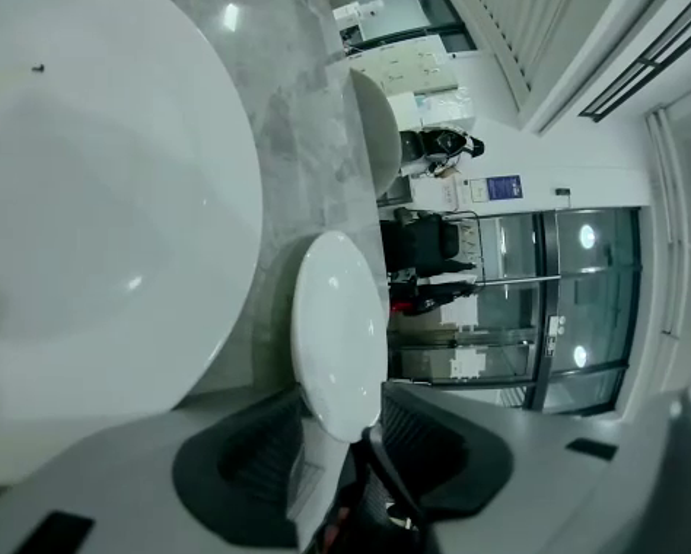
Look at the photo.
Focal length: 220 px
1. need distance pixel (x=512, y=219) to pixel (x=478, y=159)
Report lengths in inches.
35.6in
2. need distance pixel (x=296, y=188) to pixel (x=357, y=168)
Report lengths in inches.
7.3in
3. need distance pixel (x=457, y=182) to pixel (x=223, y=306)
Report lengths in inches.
116.9in
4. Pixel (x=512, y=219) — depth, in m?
2.463m
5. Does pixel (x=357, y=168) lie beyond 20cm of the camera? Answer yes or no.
Yes
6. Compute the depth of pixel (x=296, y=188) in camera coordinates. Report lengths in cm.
13.8cm
